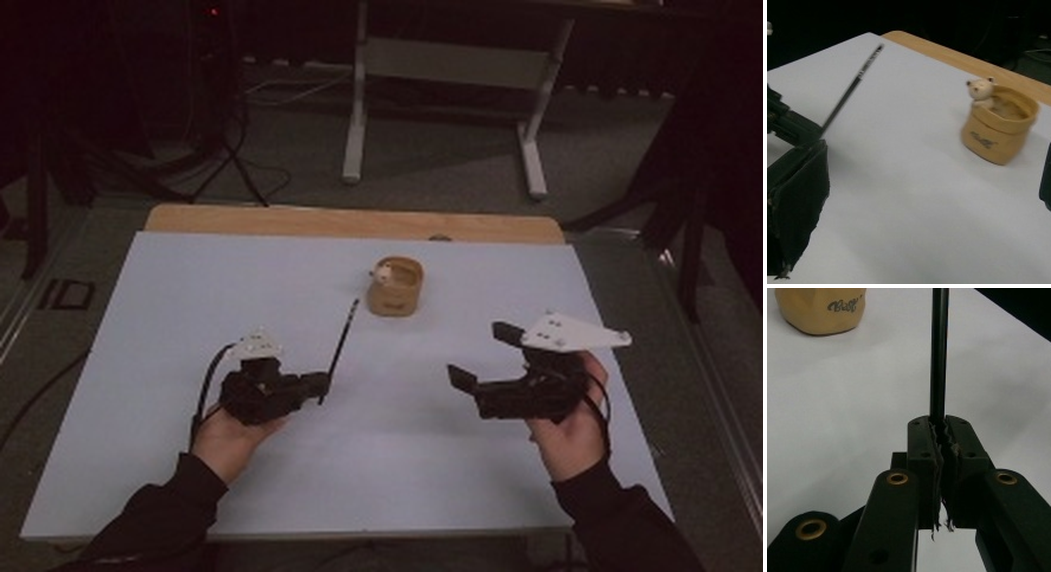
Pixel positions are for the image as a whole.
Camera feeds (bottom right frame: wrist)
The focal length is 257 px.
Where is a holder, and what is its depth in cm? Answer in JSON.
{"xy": [819, 308], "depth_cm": 22.3}
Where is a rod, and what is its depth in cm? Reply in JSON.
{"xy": [938, 353], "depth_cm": 10.0}
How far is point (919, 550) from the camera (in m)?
0.157
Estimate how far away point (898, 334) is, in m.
0.301
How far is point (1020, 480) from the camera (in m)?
0.072
